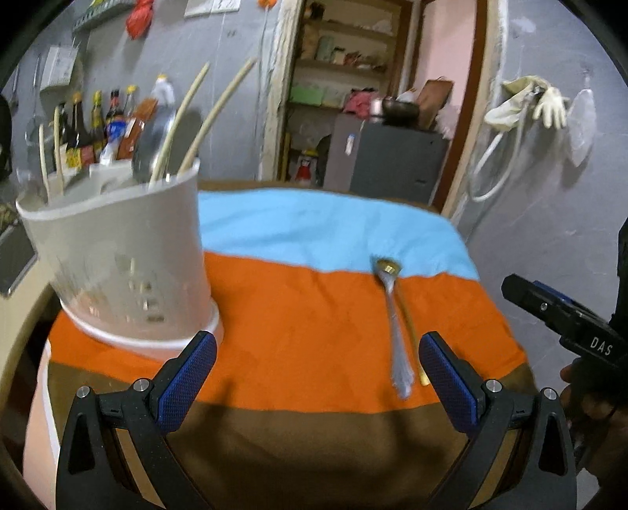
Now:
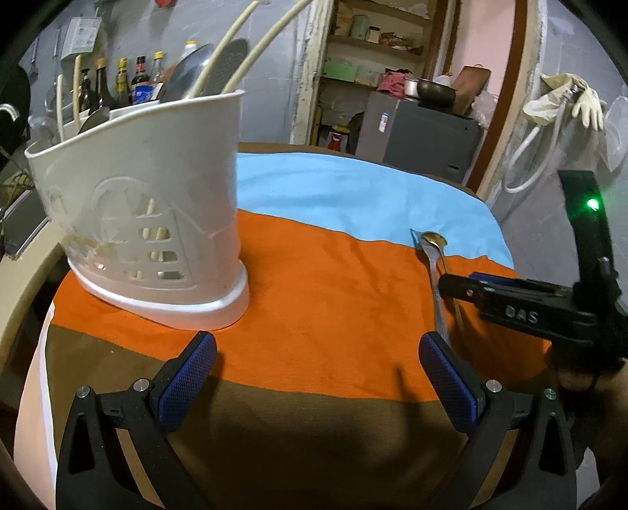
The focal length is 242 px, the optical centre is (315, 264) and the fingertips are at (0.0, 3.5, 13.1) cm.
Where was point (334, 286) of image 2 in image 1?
[297, 317]
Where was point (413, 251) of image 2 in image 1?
[371, 277]
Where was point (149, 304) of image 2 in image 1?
[137, 341]
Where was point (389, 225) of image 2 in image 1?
[348, 254]
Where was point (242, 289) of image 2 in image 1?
[216, 324]
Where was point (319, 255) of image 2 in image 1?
[282, 289]
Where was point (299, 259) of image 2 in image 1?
[264, 295]
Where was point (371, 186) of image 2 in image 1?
[330, 218]
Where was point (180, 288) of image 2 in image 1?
[162, 328]
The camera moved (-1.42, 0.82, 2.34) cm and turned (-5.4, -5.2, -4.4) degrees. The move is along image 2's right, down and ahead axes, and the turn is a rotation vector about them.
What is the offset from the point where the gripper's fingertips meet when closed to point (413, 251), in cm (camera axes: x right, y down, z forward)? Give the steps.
Same point in image 1: (371, 277)
Lens distortion: too large to triangulate
Depth by eye ≈ 22.8 cm
Right of the camera ≈ 9.8 cm
Down from the camera ≈ -1.3 cm
From the fingertips = (right, down, depth) - fingertips = (9.8, -1.3, 22.8) - (0.0, 3.5, 13.1) = (9.8, -4.8, 9.7) cm
Between the fingers? no
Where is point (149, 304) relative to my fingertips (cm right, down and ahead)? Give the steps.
Same point in image 1: (137, 341)
Lens distortion: too large to triangulate
Depth by eye ≈ 12.1 cm
Right of the camera ≈ -10.2 cm
Down from the camera ≈ 2.4 cm
From the fingertips = (right, down, depth) - fingertips = (-10.2, 2.4, 12.1) - (0.0, 3.5, 13.1) = (-10.2, -1.1, -1.0) cm
Between the fingers? no
